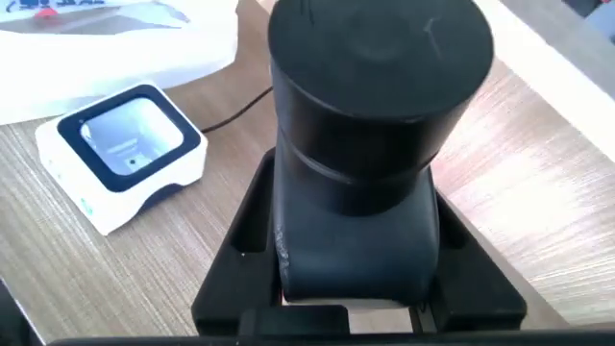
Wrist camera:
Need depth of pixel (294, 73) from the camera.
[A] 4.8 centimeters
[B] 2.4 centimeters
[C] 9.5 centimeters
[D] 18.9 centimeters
A
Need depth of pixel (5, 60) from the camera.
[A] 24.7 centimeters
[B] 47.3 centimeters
A
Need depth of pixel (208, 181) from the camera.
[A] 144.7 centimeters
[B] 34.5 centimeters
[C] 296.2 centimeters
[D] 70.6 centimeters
B
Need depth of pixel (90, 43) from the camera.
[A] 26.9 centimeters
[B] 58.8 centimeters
A
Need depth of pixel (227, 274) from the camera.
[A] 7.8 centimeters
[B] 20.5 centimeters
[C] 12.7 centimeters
A
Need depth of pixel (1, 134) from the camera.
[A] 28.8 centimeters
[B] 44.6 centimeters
A
